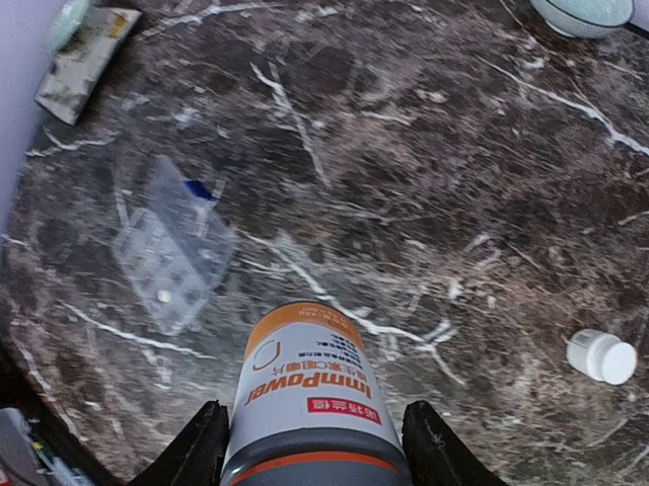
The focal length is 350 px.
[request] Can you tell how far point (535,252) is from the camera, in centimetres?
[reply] Point (535,252) sits about 23.4 centimetres away.
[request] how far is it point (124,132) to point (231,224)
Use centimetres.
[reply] 21.9 centimetres or so.
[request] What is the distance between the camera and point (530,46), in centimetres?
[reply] 24.7 centimetres.
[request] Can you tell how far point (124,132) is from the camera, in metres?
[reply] Point (124,132) sits about 0.383 metres away.
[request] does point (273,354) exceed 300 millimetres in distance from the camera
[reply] nope
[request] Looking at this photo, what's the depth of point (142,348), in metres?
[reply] 0.334 metres.
